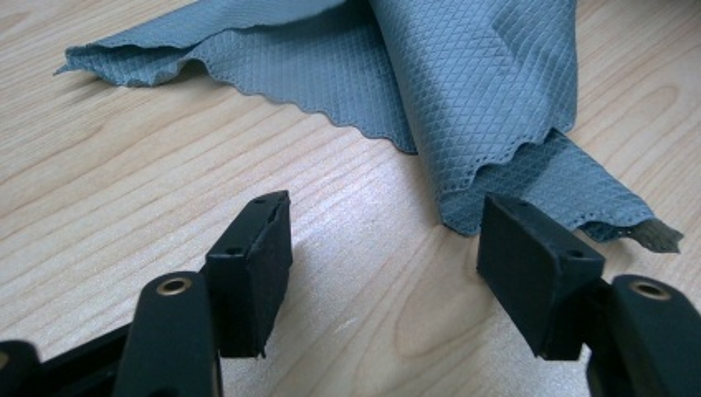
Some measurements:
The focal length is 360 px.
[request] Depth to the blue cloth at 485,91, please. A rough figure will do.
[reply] The distance between the lens and the blue cloth at 485,91 is 11 centimetres.
